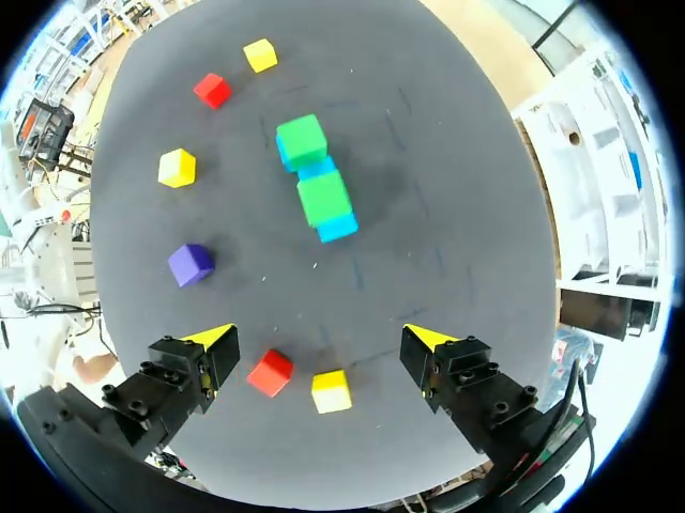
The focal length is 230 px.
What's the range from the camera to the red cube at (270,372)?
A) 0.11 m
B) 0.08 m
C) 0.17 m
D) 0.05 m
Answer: C)
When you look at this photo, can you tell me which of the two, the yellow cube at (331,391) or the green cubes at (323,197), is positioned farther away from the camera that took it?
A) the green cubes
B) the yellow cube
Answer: B)
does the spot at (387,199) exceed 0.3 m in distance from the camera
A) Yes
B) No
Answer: B)
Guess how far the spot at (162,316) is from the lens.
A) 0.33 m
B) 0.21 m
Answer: B)
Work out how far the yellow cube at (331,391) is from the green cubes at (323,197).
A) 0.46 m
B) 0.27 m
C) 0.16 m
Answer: C)
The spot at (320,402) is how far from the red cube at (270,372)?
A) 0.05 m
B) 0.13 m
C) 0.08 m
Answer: A)
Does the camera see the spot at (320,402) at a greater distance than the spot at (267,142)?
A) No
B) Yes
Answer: A)
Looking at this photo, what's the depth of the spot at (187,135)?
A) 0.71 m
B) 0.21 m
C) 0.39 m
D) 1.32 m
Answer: B)
